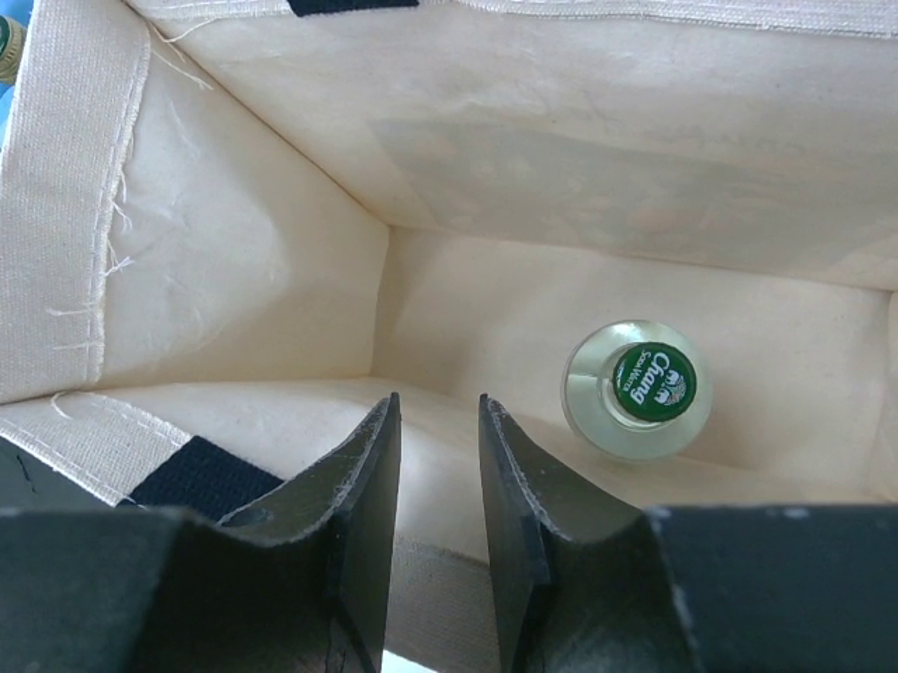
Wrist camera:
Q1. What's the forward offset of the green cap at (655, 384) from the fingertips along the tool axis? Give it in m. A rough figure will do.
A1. About 0.03 m.

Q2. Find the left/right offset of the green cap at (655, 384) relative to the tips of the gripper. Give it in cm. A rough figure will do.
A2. Right 7 cm.

